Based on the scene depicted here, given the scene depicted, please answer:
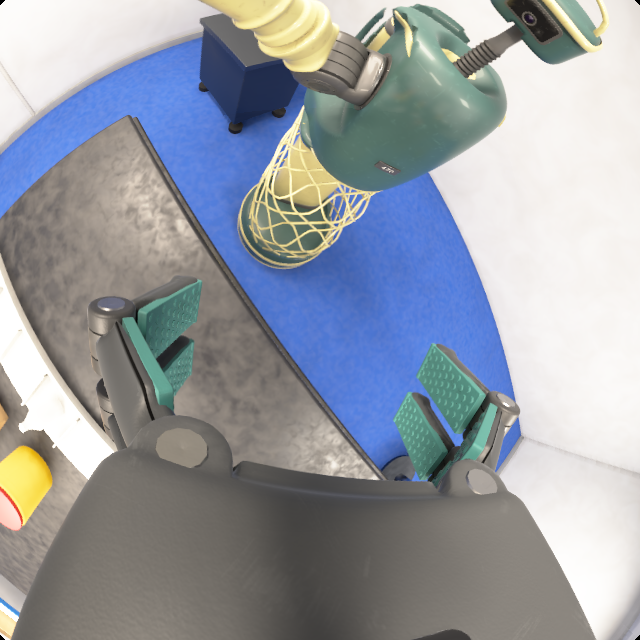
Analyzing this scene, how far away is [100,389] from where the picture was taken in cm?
6.8

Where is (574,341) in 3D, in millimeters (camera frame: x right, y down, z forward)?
(2365, 200, 1718)

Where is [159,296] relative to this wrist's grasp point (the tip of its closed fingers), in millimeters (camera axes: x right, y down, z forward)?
(-49, -27, -47)

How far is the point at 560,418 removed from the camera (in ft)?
7.334

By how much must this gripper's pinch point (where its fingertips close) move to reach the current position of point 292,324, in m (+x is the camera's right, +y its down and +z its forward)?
(-0.167, 0.009, 1.564)

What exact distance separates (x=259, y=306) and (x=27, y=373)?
129.0cm

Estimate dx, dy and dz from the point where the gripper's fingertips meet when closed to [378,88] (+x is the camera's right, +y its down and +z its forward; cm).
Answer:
(11.5, -45.3, 24.0)

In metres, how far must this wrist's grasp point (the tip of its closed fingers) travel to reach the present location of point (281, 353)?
0.619

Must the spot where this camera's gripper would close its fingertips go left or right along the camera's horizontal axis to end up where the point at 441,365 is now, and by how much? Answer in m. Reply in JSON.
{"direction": "right", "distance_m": 0.061}

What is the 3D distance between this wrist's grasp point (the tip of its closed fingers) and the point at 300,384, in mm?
648

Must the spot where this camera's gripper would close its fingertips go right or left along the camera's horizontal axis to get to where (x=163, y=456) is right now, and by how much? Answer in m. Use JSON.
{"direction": "left", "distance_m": 0.017}

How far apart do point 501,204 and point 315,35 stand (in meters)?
2.158

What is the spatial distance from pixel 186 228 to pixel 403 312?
1723 mm

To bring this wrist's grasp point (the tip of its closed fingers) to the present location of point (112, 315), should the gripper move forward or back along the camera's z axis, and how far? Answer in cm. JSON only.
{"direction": "back", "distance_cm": 6.9}

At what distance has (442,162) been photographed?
20.04 inches

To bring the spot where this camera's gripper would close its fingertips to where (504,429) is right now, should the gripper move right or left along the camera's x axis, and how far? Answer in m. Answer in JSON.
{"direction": "right", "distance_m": 0.071}

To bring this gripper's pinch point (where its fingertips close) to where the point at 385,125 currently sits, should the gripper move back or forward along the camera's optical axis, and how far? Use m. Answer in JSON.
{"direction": "forward", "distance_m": 0.298}

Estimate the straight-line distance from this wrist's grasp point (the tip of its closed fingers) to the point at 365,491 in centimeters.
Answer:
9.0

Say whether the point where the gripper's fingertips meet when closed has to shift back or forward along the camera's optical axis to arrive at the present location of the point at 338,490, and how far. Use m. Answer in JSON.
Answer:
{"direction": "back", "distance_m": 0.089}

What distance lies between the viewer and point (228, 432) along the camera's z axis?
67.8cm
